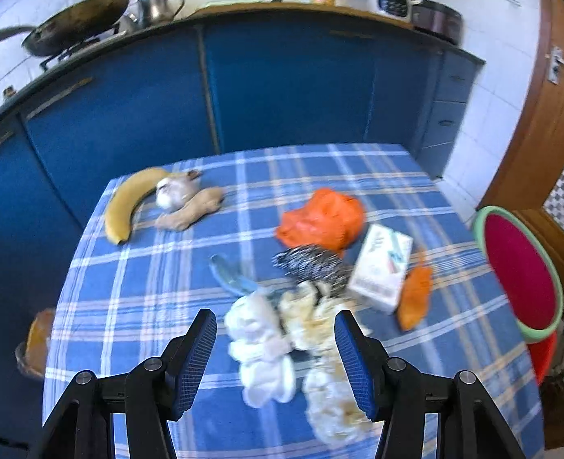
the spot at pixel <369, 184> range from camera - 34.1 centimeters
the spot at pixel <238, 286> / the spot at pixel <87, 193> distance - 45.0 centimeters
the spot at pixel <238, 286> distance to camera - 22.9 centimeters
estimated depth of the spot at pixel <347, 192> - 32.5 centimeters
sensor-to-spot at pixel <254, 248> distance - 26.6 centimeters
